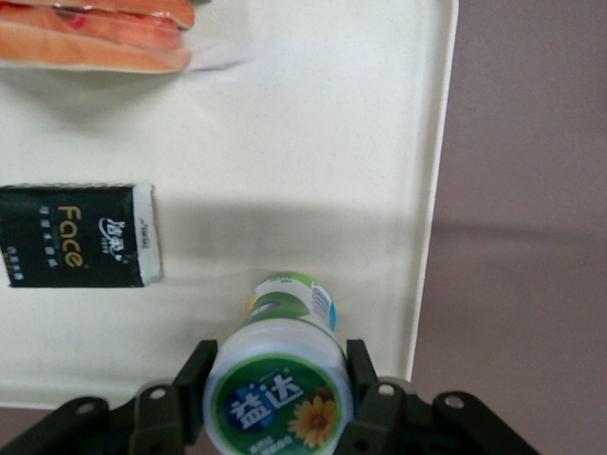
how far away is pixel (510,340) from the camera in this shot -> Pixel (510,340) sits about 8.8 inches away.
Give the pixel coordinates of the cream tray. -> (313,142)
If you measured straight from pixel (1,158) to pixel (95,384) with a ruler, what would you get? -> Looks like 5.8 inches.
